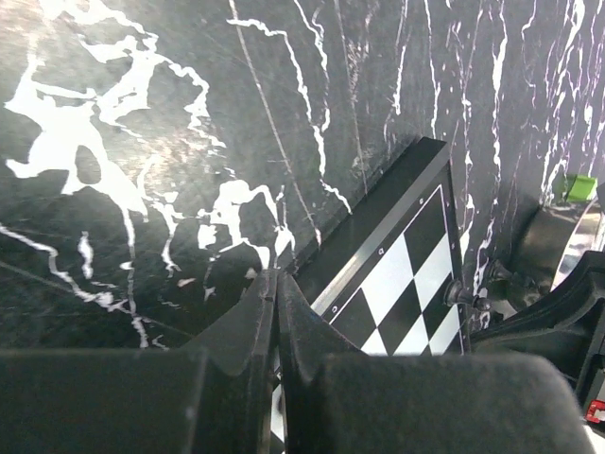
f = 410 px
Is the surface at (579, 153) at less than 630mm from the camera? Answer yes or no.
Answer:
Yes
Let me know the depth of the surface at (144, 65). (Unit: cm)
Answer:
9.7cm from the camera.
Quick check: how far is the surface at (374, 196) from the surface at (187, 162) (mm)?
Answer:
About 89mm.
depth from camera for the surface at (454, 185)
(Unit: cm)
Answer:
Estimated at 24.2cm.
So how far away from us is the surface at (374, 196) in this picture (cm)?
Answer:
Estimated at 17.7cm.
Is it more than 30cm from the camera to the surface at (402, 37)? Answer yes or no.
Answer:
No
